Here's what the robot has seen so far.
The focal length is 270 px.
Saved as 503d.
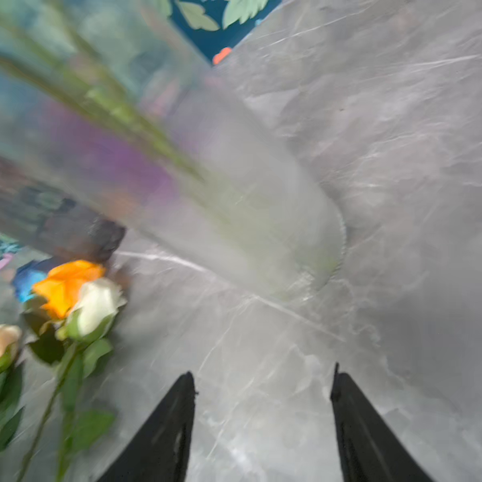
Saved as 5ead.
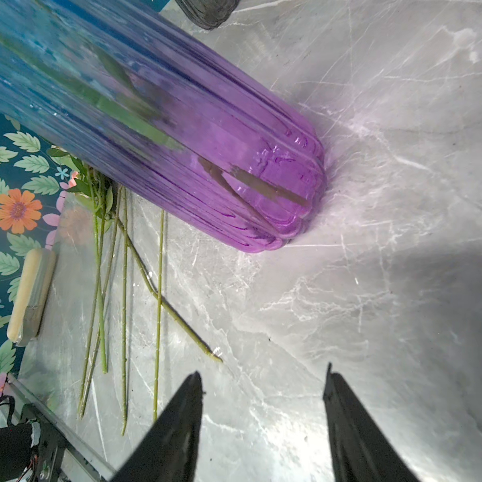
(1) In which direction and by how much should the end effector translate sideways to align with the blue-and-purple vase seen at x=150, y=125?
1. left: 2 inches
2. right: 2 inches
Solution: 1
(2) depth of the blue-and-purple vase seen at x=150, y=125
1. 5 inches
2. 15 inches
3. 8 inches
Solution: 1
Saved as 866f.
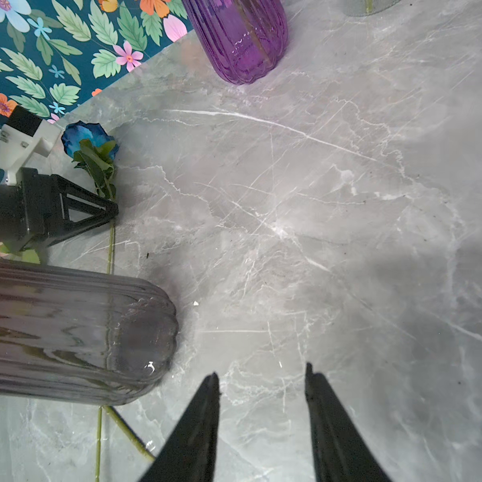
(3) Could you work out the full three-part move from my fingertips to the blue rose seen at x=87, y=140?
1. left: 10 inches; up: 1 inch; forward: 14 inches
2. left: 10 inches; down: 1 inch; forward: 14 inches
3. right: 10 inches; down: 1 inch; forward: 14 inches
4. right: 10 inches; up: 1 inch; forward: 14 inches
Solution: 1
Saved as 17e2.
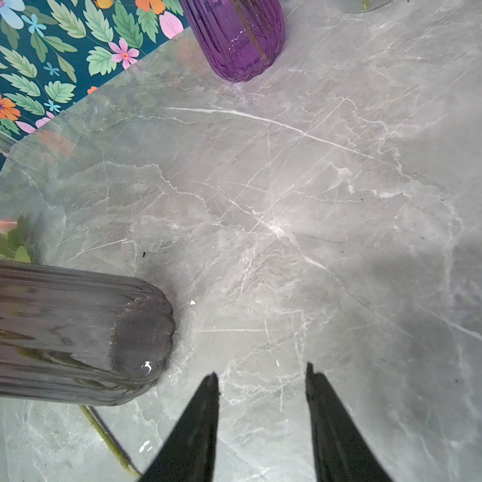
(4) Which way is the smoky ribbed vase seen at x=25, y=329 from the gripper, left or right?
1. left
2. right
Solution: 1
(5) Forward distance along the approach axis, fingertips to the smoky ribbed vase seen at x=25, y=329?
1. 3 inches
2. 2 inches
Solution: 1
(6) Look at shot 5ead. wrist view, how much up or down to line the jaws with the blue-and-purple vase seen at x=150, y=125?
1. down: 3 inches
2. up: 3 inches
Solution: 2
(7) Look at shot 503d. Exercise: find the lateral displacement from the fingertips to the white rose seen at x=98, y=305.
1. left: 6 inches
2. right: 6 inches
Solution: 1
